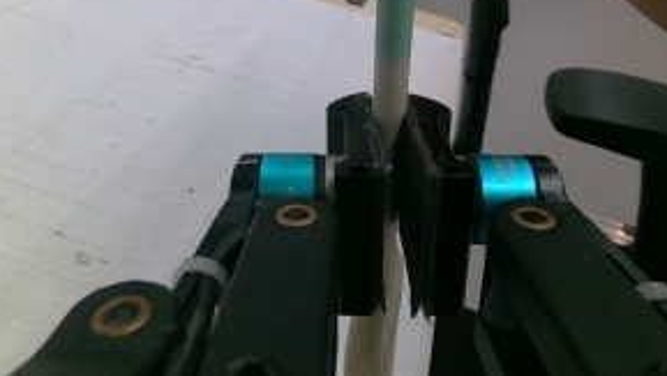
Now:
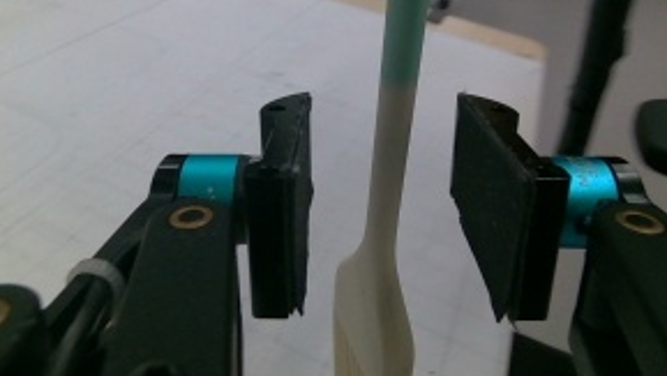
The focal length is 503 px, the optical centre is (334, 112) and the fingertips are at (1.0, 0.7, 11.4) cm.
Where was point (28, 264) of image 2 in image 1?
out of view
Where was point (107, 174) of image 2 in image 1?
[3, 167]
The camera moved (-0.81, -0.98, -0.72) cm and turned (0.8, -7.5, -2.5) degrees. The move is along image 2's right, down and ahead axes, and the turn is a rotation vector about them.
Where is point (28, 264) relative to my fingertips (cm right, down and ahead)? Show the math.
Match in image 1: out of view, so can't triangulate
Estimated depth ≈ 23.9 cm
Right of the camera ≈ -14.7 cm
Down from the camera ≈ 7.3 cm
Offset = (right, down, depth) - fingertips = (-14.7, 7.3, 23.9) - (1.0, 0.7, 11.4) = (-15.7, 6.6, 12.5) cm
Between the fingers? no
